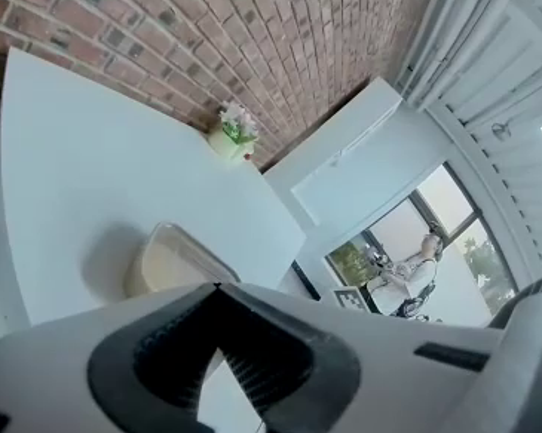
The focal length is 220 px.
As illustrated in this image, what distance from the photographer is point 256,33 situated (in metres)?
0.536

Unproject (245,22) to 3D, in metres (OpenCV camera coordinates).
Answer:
(-0.045, -0.528, 0.476)

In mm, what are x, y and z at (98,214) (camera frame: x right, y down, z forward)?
(-201, 5, 218)

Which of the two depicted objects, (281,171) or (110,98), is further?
(281,171)

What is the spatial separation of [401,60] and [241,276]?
2.397 meters

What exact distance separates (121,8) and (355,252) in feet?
10.605

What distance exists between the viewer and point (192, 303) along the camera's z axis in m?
0.093

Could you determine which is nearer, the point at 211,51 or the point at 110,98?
the point at 110,98

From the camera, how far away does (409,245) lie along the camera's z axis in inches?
113.80

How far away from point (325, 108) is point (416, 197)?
78.22 inches

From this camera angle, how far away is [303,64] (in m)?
0.850

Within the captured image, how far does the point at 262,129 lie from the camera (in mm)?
1169

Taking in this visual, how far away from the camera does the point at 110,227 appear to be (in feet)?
0.736

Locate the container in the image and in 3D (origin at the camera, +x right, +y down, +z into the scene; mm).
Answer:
(171, 261), at (-128, 64, 278)

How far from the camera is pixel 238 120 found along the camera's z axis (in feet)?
2.346

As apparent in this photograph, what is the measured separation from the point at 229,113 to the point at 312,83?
62.6 cm

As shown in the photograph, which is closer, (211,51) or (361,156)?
(211,51)

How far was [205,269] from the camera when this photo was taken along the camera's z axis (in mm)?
311
